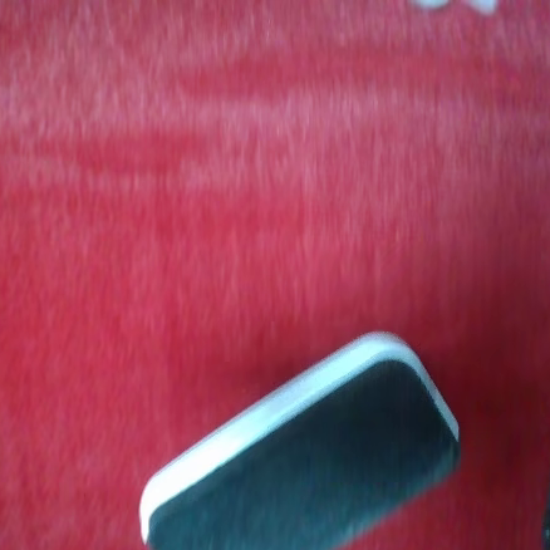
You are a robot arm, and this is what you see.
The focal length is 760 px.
> Give the depth of the black-topped eraser at [308, 477] relative to the camera. Give it in millimeters. Format: JSON
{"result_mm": 294}
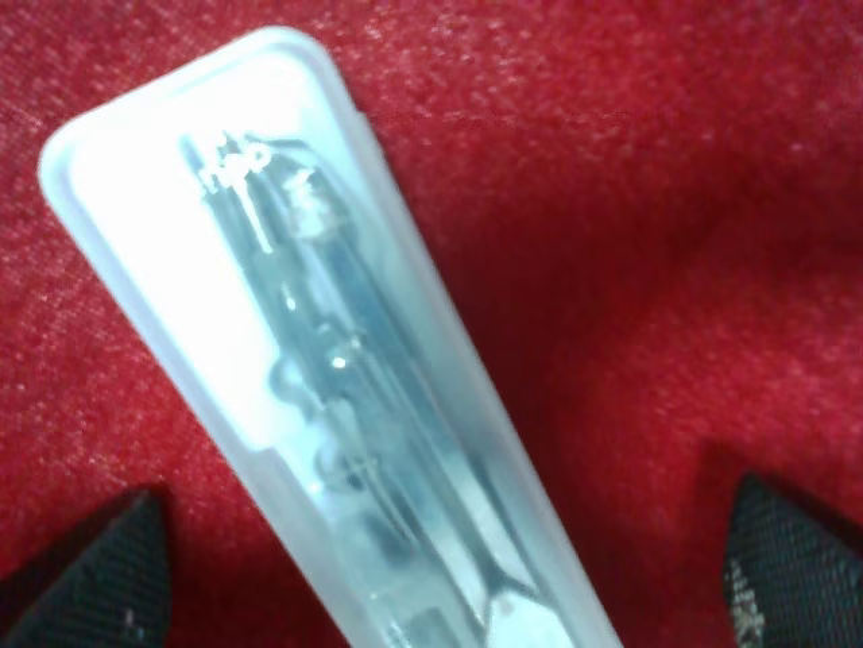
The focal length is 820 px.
> Give the depth of the bar at [309, 365] relative to the camera. Give it in millimeters. Format: JSON
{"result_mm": 107}
